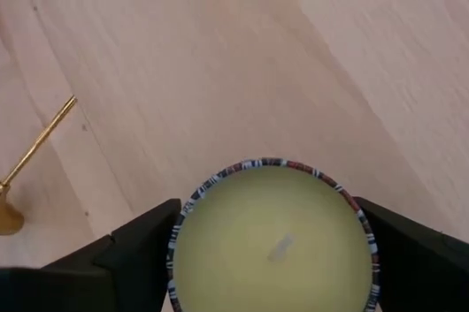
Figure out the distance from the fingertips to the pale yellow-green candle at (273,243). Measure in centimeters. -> It's 1.6 centimeters.
